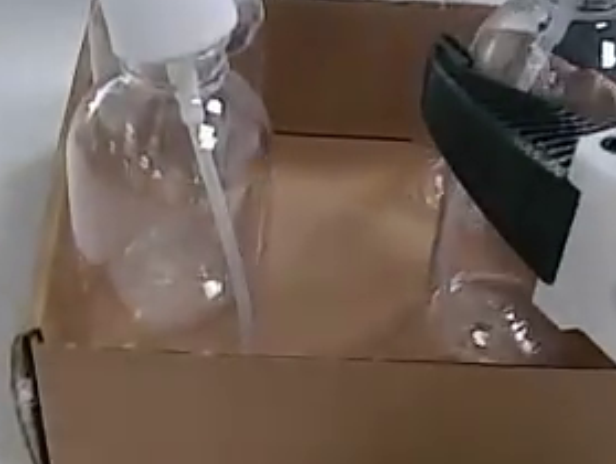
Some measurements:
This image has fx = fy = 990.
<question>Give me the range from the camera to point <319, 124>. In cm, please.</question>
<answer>about 41.4 cm</answer>
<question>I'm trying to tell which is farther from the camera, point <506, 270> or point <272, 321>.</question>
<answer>point <272, 321></answer>
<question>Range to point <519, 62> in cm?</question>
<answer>about 23.7 cm</answer>
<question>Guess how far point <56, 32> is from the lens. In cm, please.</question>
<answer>about 45.1 cm</answer>
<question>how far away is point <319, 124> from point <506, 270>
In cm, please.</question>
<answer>about 16.1 cm</answer>
